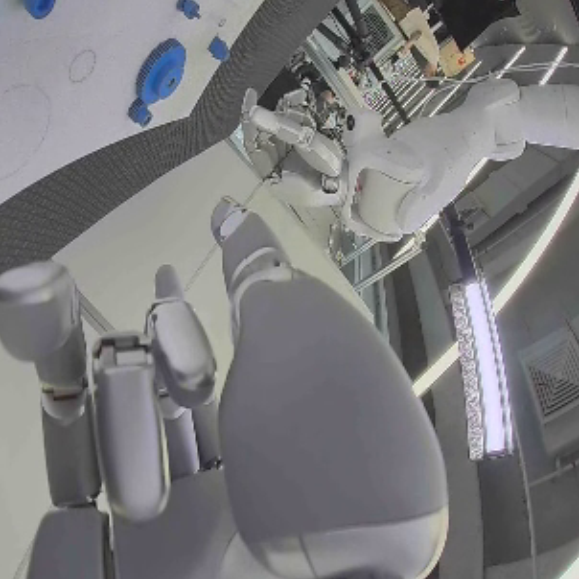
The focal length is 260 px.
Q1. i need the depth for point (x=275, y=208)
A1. About 110.7 centimetres

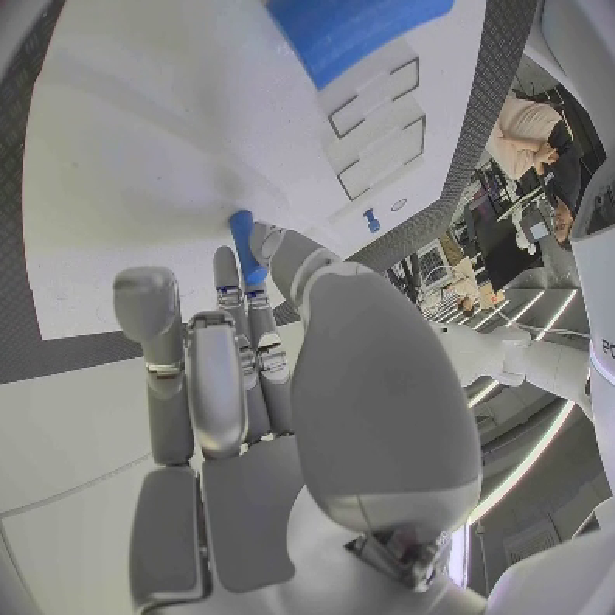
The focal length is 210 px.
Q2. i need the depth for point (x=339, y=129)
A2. About 10.1 centimetres

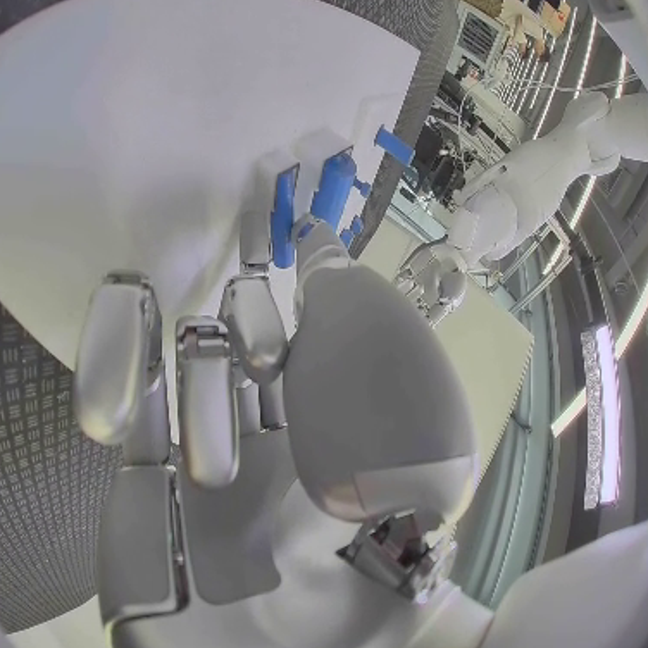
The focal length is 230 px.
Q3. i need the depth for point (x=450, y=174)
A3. About 144.2 centimetres

